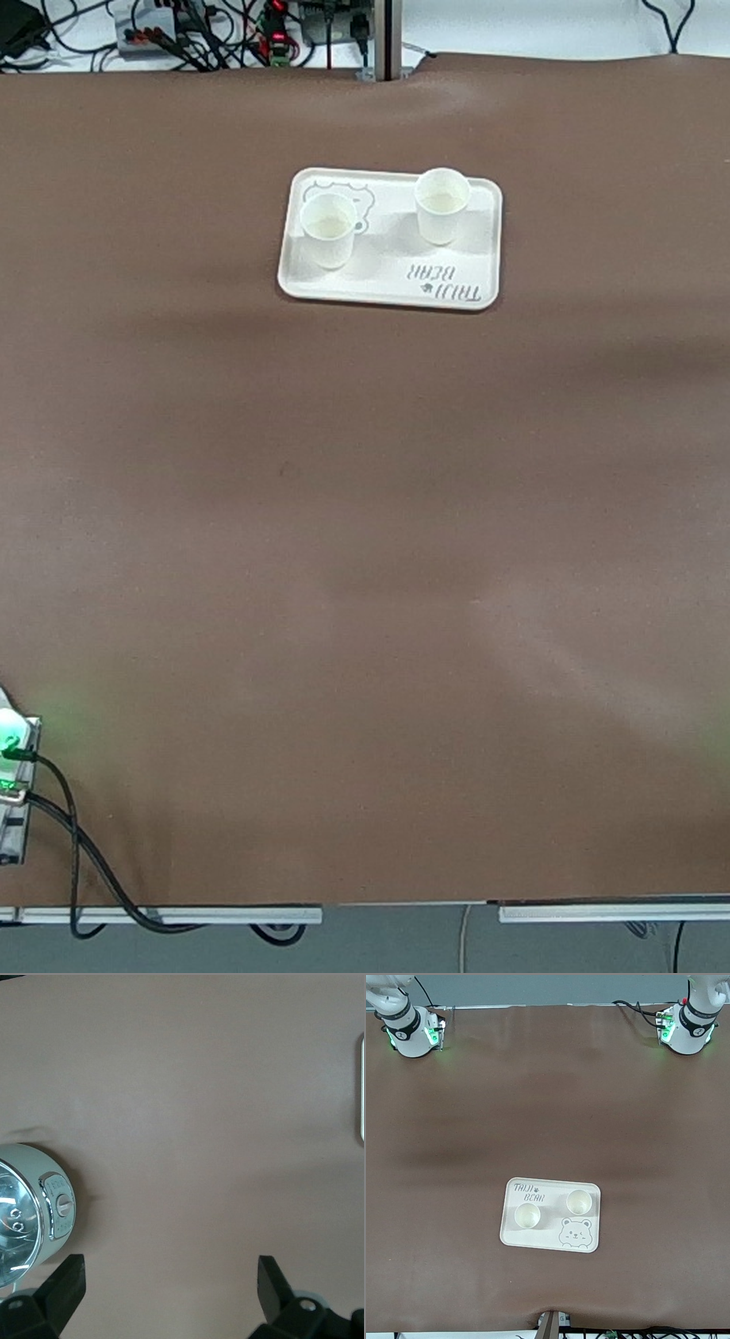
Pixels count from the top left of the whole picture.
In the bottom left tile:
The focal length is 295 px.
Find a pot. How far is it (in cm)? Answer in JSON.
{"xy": [1, 1219], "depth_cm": 54.7}
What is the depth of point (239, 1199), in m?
0.59
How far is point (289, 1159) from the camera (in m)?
0.57
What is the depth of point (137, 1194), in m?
0.60
